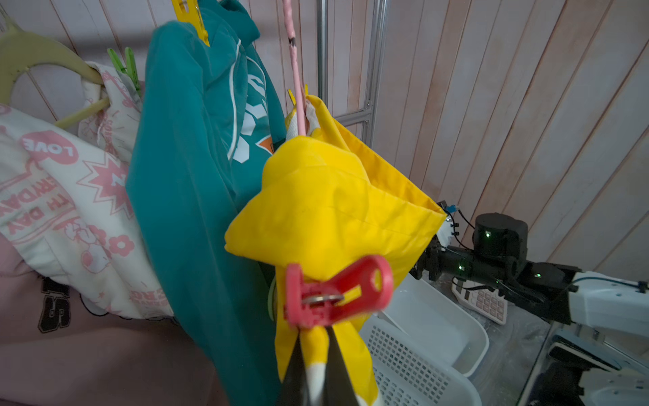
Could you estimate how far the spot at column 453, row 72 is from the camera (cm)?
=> The spot at column 453, row 72 sits about 64.8 centimeters away.
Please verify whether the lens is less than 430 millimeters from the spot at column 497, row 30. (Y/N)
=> N
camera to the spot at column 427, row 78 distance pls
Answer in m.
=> 0.705 meters.
